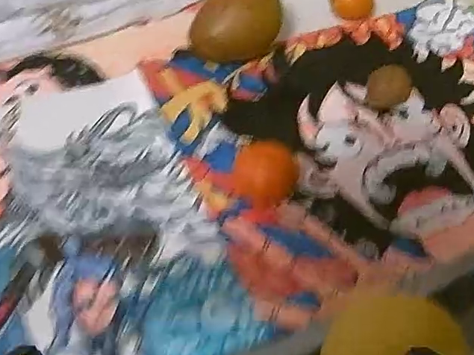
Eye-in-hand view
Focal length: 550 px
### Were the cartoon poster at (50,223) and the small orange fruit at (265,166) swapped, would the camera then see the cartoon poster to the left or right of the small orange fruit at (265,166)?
right

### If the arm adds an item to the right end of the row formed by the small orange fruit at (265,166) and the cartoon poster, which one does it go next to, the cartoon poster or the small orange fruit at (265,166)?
the small orange fruit

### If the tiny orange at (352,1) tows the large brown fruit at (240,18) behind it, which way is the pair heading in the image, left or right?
right

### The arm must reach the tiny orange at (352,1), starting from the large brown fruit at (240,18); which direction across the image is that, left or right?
right

